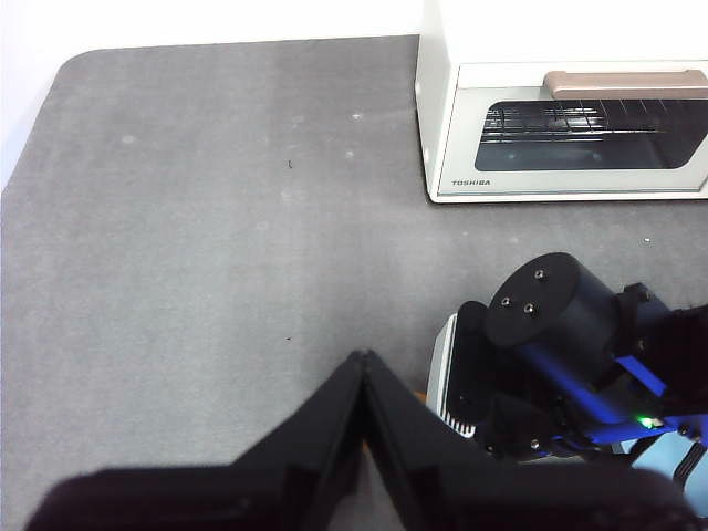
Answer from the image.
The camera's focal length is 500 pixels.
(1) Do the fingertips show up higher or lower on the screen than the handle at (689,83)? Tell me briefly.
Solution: The fingertips are lower in the picture.
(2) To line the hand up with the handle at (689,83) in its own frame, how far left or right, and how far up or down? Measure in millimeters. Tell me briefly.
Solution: You'd move 266 mm right and 67 mm up.
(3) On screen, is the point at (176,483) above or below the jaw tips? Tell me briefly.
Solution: The point at (176,483) appears below the jaw tips in the camera image.
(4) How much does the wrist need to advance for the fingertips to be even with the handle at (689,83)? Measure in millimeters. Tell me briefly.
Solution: Roughly 332 mm.
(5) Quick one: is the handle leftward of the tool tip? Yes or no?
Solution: no
